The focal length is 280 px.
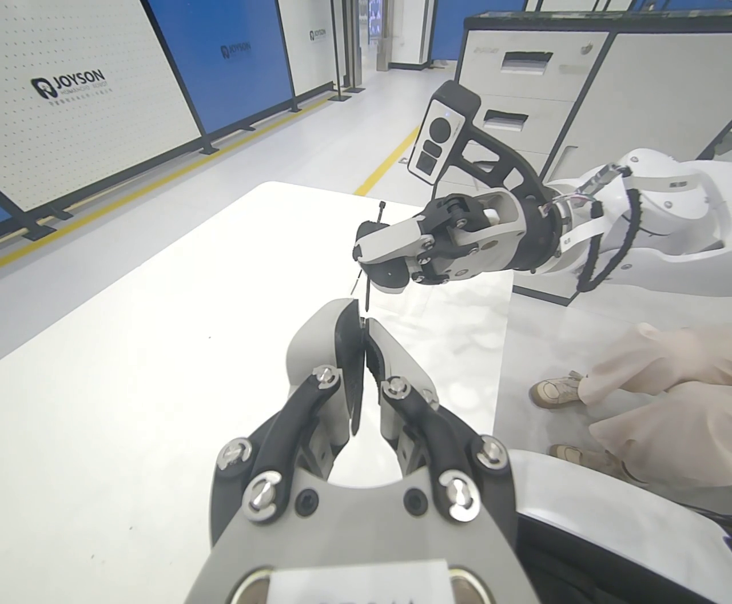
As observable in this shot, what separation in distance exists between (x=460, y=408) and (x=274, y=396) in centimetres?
20.3

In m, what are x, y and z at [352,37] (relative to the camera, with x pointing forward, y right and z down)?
(2.612, -0.100, -2.925)

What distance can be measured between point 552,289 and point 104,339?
1398 millimetres

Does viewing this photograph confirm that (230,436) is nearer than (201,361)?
Yes

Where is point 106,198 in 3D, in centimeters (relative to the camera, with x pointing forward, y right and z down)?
(165.2, -167.7, -79.5)

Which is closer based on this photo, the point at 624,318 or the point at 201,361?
the point at 201,361

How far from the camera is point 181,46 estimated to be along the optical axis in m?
1.61

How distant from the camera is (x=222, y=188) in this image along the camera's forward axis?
167.4 cm

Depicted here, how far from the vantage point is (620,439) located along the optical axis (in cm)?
64.5

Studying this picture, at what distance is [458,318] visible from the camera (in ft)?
1.12

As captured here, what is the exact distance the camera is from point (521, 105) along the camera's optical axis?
0.73 m

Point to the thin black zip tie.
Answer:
(368,290)

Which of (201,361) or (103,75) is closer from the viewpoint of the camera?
(201,361)

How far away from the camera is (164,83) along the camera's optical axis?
5.462ft

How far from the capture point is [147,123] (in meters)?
1.69

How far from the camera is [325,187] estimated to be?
1.67m

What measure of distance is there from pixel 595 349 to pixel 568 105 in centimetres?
85.5

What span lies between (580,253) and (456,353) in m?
0.15
